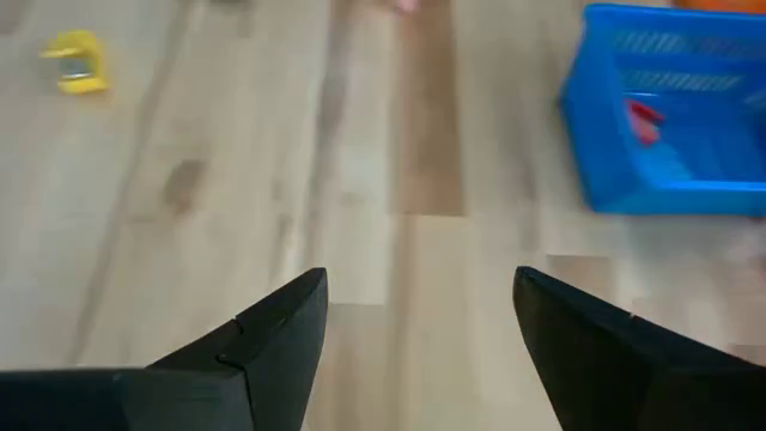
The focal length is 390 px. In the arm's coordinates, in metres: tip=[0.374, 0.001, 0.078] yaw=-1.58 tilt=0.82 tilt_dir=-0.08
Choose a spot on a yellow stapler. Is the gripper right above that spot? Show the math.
Yellow stapler: pixel (73, 62)
Where the gripper would land: (397, 333)
Gap right in the image ≈ -0.179 m
Gap up in the image ≈ 0.134 m
Image right, in the arm's axes = (cos(yaw), sin(yaw)) = (cos(-1.58), sin(-1.58)) = (-0.009, -1.000)
Image up, in the arm's axes = (-sin(yaw), cos(yaw)) = (1.000, -0.009)
Move = gap right × image right + gap up × image up = -0.179 × (-0.009, -1.000) + 0.134 × (1.000, -0.009) = (0.136, 0.178) m
Target = tip + move = (0.374, 0.001) + (0.136, 0.178) = (0.510, 0.179) m
Distance to move = √(0.136² + 0.178²) = 0.224 m
Lined up (within 0.02 m)? 0.224 ≥ 0.02, so no
